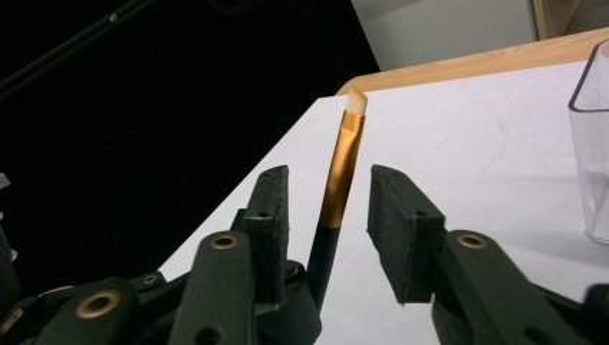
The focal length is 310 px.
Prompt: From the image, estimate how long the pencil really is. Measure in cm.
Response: It measures roughly 6.6 cm.

